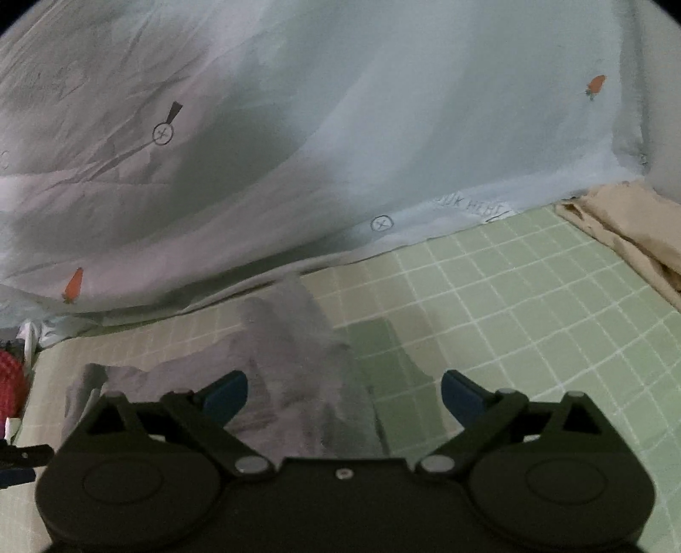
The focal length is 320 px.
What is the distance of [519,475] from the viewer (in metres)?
0.047

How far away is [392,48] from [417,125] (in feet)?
0.319

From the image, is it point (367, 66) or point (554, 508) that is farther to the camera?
point (367, 66)

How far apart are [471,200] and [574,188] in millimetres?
176

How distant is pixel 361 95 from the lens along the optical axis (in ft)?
0.957

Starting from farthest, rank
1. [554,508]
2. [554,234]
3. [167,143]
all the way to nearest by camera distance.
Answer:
1. [554,234]
2. [167,143]
3. [554,508]

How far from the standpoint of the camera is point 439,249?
1.161ft

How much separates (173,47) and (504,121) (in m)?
0.396

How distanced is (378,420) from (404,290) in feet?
0.465

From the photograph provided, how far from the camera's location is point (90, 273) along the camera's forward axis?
0.341m

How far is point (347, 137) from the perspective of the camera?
32.3 centimetres

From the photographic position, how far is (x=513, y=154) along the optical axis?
14.13 inches

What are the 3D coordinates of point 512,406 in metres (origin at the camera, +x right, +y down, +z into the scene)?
(0.047, 0.032, 0.077)

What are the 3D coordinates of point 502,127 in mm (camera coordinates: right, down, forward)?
(201, -216, 333)

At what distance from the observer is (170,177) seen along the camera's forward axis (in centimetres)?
30.2

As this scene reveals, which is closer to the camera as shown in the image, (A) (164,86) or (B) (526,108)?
(A) (164,86)

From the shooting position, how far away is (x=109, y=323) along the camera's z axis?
0.407 m

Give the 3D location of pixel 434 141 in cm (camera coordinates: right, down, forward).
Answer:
(10.5, -18.4, 34.0)

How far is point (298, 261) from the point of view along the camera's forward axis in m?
0.376

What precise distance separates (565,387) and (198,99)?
427 millimetres

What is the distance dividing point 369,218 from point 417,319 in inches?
6.52

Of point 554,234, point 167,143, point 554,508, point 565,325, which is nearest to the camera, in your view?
point 554,508

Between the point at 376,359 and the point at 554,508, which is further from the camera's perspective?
the point at 376,359
